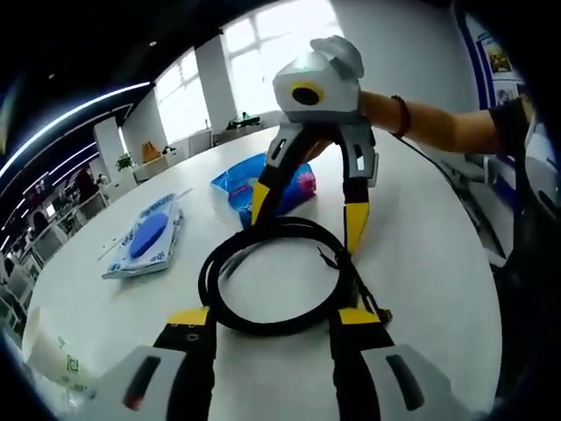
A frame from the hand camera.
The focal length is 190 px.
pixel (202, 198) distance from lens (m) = 0.35
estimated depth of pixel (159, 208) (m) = 0.32
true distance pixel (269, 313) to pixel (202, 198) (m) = 0.29
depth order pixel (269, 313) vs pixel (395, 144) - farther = pixel (395, 144)
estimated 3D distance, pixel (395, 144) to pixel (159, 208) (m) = 0.70
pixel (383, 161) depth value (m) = 0.36
